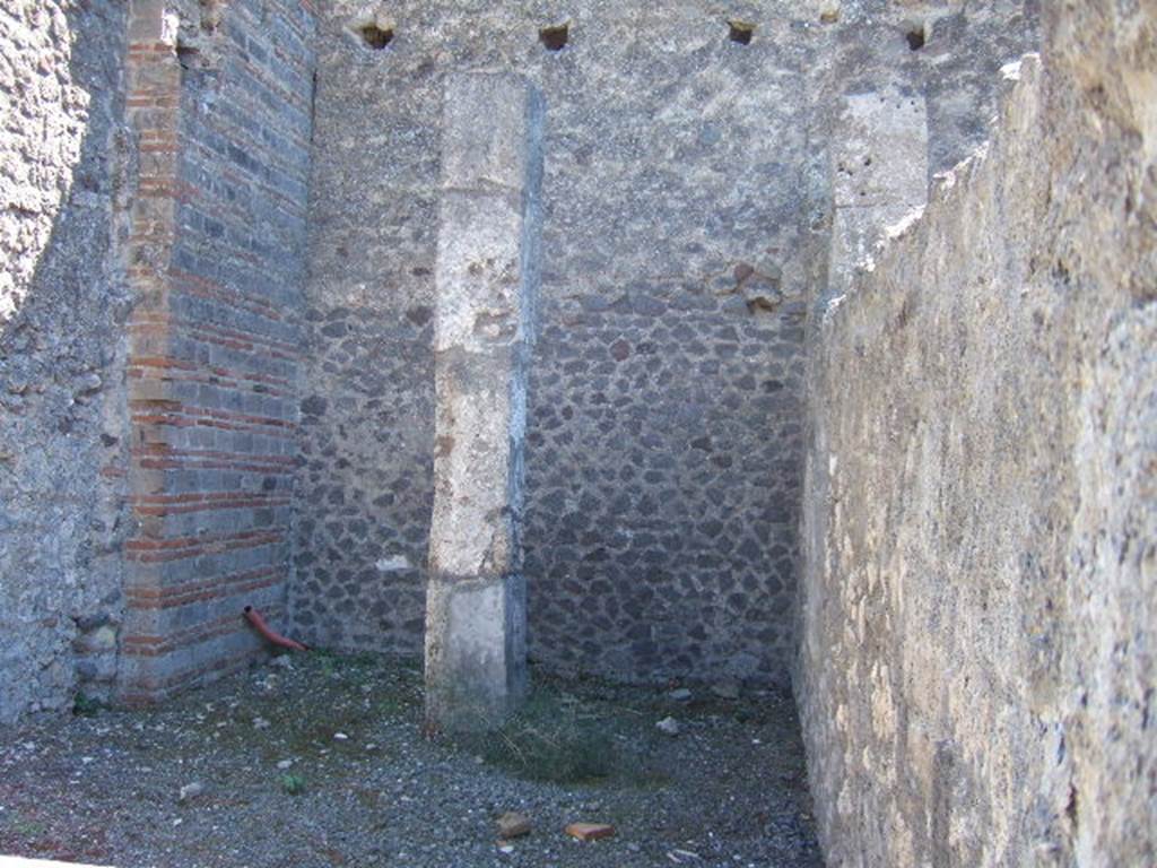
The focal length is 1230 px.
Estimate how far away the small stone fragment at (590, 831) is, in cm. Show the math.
Endpoints: (566, 831), (614, 831)
Physical size ~ 18.6 cm
Apparent size = 614 - 566 = 48 px
Depth = focal length * physical size / apparent size = 1230 * 18.6 / 48 = 476.6 cm
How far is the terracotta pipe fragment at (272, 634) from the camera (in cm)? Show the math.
Endpoints: (243, 608), (303, 651)
Physical size ~ 44.3 cm
Apparent size = sqrt((303 - 243)**2 + (651 - 608)**2) = 74 px
Depth = focal length * physical size / apparent size = 1230 * 44.3 / 74 = 736.3 cm
